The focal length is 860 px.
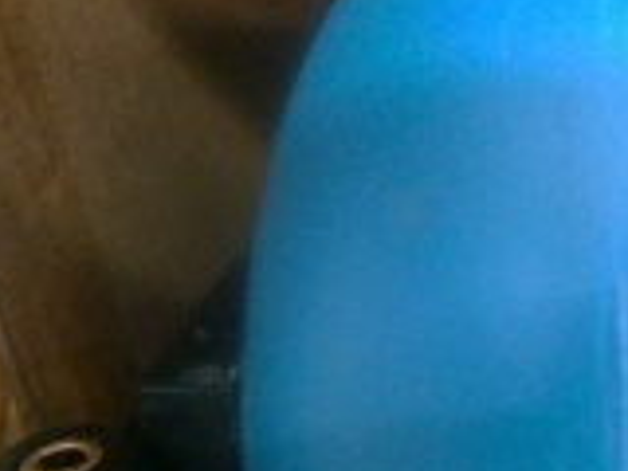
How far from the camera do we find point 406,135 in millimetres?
70

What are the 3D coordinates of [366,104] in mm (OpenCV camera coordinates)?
(5, -11, 74)

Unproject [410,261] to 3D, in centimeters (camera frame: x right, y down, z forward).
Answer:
(0.8, 0.2, 6.8)

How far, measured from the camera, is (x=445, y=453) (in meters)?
0.064

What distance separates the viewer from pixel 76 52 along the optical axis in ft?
0.283

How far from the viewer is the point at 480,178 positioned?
6.6 cm

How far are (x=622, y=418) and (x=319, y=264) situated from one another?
2.8 centimetres

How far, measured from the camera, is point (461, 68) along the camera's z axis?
0.070 m

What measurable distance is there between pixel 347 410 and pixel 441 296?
0.012 m

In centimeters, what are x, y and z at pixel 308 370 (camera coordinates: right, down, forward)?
(0.0, 1.1, 7.1)

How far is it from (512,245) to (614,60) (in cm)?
1.7

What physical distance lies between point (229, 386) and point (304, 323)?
13 millimetres

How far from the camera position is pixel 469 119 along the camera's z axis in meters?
0.068

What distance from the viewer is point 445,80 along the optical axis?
70 millimetres

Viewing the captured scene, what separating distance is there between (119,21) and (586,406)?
0.208ft

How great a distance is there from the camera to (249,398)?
77 millimetres

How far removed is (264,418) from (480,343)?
2.1 cm

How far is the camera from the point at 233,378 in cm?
8.2
